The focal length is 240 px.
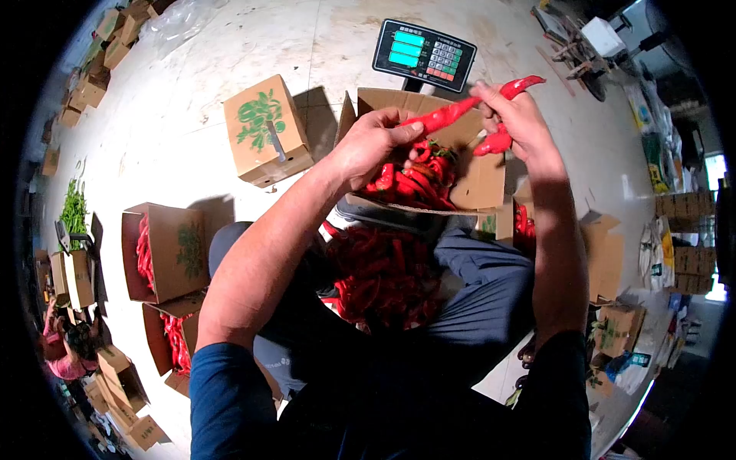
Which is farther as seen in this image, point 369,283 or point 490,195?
point 369,283

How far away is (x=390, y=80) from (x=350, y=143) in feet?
2.260

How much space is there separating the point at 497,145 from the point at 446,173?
0.332m

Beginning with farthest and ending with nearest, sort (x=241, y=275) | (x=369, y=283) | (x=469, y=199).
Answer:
1. (x=369, y=283)
2. (x=469, y=199)
3. (x=241, y=275)

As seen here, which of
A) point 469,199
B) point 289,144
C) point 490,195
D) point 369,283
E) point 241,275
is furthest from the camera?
point 369,283

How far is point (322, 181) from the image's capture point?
0.252 meters

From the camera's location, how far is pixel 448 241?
637 millimetres

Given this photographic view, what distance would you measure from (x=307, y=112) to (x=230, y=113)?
29.6cm

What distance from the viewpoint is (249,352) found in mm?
228

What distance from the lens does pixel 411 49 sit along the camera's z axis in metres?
0.435

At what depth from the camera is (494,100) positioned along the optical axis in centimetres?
23.5

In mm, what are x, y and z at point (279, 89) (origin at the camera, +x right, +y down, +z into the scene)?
(-287, -427, 566)

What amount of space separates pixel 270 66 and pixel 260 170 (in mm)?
559

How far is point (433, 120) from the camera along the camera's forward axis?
11.04 inches

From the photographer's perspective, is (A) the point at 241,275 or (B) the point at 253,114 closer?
(A) the point at 241,275

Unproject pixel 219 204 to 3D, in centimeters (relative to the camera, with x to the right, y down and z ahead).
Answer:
(-56.8, -10.2, 72.2)

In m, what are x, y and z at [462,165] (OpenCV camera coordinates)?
(0.221, -0.170, 0.552)

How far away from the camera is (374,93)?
396 millimetres

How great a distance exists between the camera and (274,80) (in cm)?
56.3

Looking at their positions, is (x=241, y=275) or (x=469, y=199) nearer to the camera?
(x=241, y=275)

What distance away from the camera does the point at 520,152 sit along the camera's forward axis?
0.255 metres

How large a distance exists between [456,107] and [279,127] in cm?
49.6

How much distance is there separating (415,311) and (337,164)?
0.580 meters
